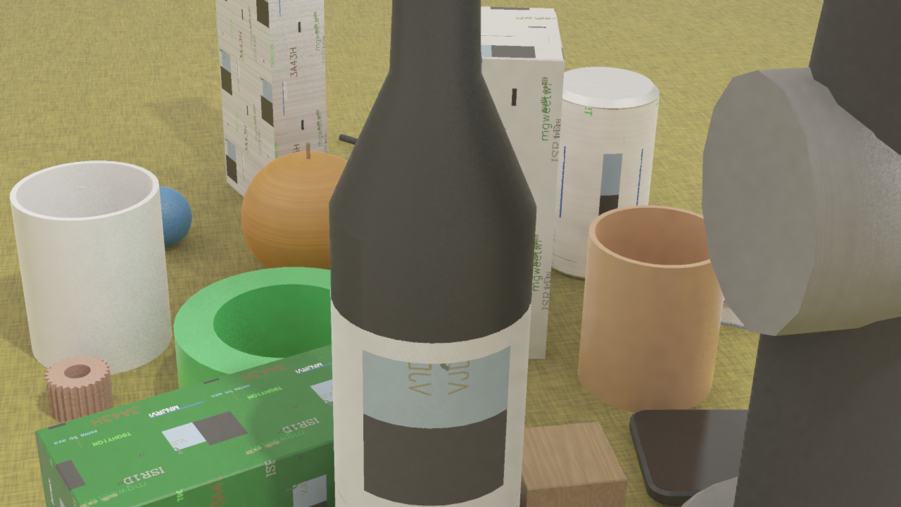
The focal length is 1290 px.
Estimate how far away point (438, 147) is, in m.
0.43
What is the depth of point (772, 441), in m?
0.48
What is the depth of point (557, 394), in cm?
69.8
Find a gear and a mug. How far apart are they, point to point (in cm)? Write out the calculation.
Gear: at (78, 387), depth: about 65.3 cm
Mug: at (93, 263), depth: about 67.4 cm
Offset in the image plane: about 6.3 cm
Depth offset = 67.4 - 65.3 = 2.1 cm
Straight-line distance = sqrt(offset in the image plane^2 + depth offset^2) = sqrt(6.3^2 + 2.1^2) = 6.6 cm
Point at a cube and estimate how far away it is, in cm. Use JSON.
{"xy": [570, 468], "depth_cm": 56.5}
